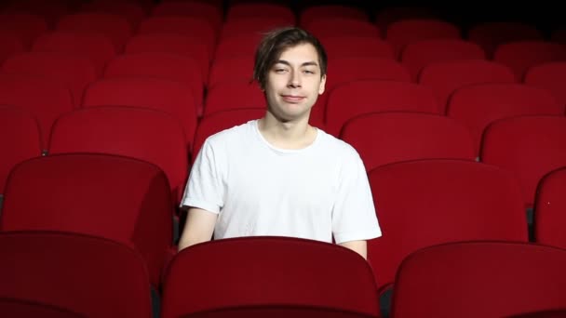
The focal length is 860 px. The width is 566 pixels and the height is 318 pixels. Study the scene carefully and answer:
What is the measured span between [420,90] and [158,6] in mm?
2579

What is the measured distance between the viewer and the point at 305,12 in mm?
5383

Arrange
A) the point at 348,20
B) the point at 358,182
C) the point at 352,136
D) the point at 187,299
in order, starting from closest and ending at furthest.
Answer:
the point at 187,299, the point at 358,182, the point at 352,136, the point at 348,20

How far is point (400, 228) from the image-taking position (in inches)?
85.9

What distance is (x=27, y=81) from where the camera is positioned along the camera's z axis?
3.19 m

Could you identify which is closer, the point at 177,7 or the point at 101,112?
the point at 101,112

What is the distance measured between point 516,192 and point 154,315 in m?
0.96

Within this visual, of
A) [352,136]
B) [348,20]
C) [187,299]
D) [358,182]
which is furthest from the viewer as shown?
[348,20]

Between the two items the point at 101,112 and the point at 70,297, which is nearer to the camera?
the point at 70,297

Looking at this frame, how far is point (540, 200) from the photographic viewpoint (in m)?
2.20

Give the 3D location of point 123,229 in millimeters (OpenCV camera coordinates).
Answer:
(-397, 175, 2145)

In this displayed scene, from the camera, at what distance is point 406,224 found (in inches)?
85.9

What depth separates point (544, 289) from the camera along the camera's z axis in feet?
5.20

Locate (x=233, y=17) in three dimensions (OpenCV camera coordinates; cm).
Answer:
(-30, -86, 523)

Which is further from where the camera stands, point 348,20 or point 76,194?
point 348,20

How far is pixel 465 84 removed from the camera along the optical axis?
12.1 feet

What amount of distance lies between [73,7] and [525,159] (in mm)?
3689

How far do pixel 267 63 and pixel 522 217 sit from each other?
81cm

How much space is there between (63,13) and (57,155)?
339 cm

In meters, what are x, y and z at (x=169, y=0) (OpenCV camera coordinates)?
(-0.73, -1.03, 5.58)

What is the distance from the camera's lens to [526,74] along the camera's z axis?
12.4ft

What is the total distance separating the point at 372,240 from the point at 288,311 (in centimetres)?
91

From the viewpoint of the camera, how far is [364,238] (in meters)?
1.89
